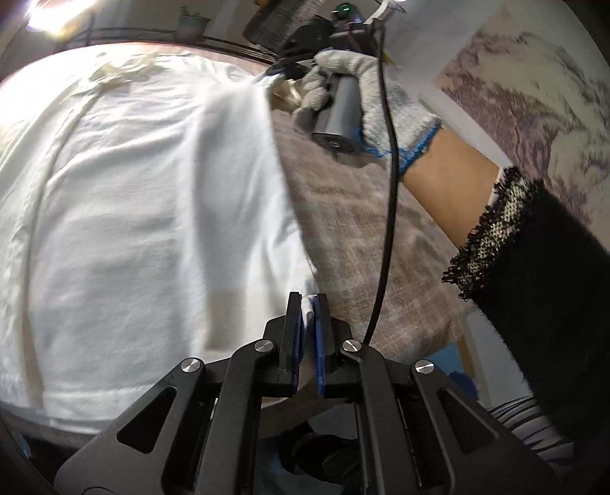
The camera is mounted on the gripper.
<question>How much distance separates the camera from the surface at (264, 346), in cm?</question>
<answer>Estimated at 7.8cm.</answer>
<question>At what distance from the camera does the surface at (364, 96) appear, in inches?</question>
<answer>The surface at (364, 96) sits about 6.3in away.</answer>
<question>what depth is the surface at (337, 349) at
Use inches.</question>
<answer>3.1in from the camera.</answer>
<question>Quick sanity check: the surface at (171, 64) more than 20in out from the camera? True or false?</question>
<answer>False.</answer>
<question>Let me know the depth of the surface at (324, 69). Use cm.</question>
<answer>It's 18.4cm away.</answer>
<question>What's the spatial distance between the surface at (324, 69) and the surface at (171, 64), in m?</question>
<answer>Roughly 0.288m in a straight line.</answer>
